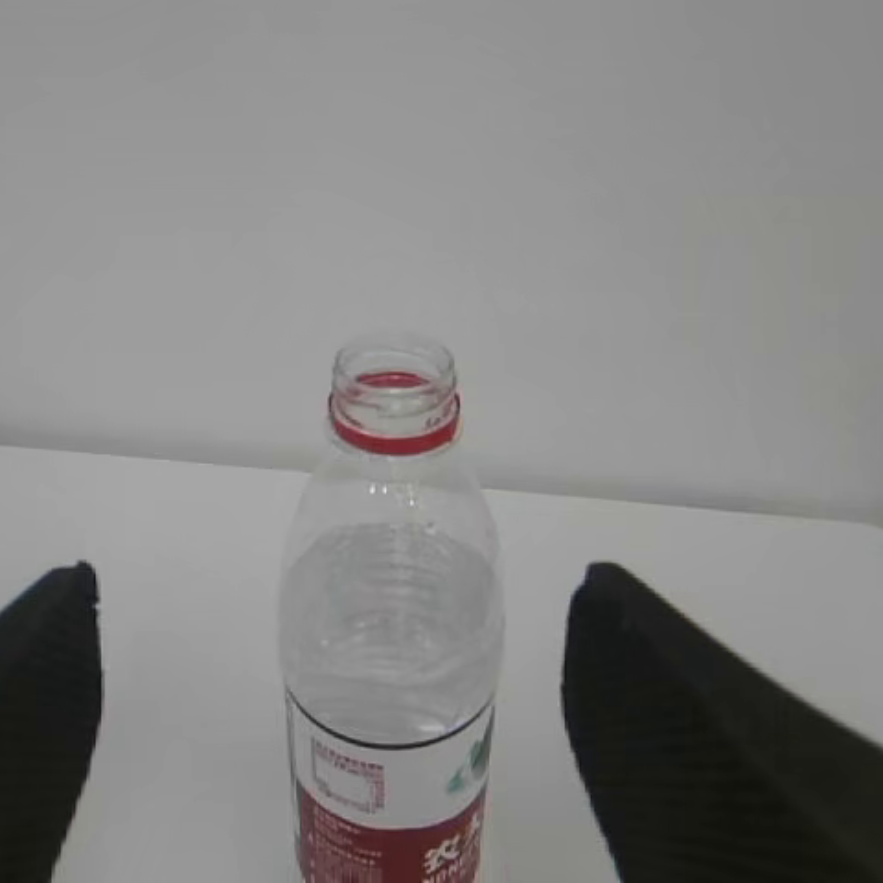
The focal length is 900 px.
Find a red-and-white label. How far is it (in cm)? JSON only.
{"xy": [387, 814], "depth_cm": 25.1}
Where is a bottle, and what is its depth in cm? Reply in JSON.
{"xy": [390, 606], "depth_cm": 22.3}
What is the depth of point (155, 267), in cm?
49.4
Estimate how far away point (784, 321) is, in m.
0.447
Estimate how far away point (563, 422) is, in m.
0.502
